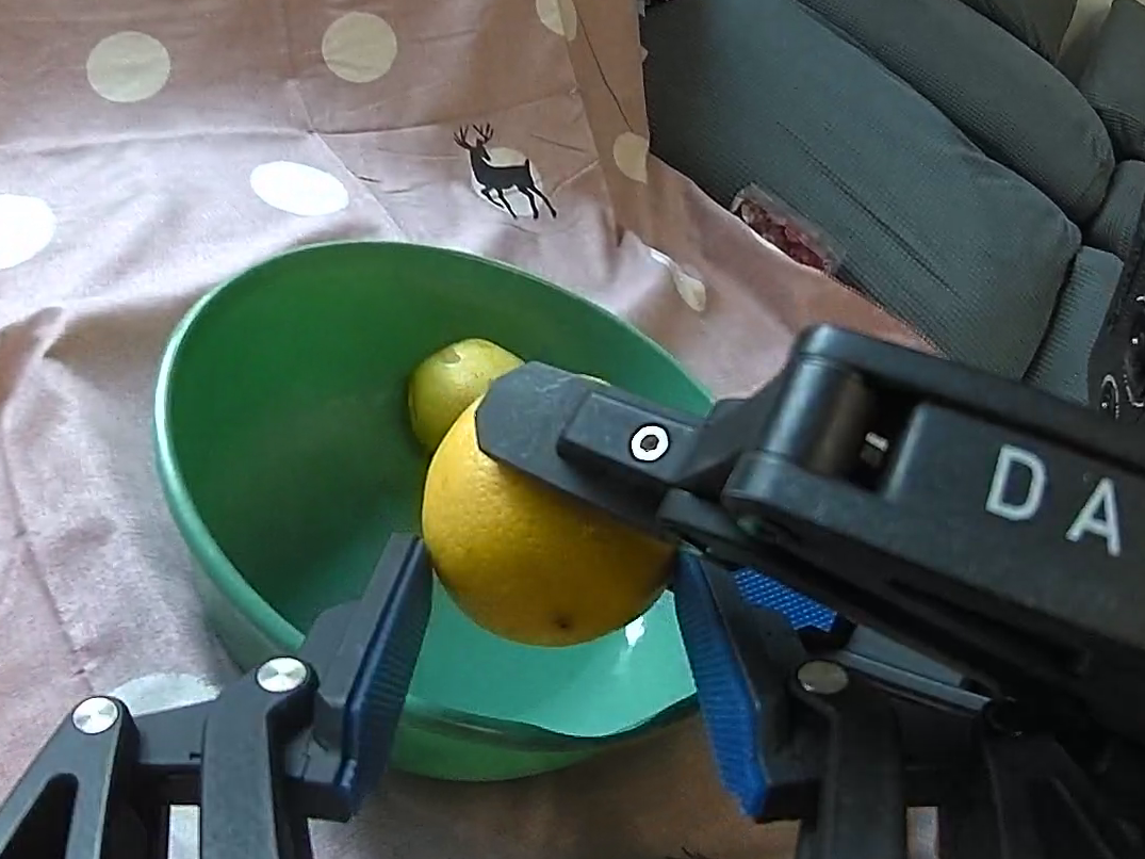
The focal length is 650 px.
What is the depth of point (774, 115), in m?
0.662
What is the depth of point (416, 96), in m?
0.506
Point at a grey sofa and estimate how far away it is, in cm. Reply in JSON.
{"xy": [878, 117], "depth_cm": 65.4}
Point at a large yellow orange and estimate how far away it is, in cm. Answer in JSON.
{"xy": [538, 544], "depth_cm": 10.4}
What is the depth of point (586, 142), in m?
0.561
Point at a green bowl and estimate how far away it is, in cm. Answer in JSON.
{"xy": [282, 437], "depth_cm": 22.1}
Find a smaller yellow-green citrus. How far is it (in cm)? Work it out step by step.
Pixel: (453, 373)
Edges: (411, 423), (492, 342)
Span in pixels = sqrt((492 - 411)**2 + (423 - 342)**2) = 115 px
Real span ~ 4.6 cm
Distance from the camera = focal length * real span / span in pixels = 650 * 4.6 / 115 = 26.0 cm
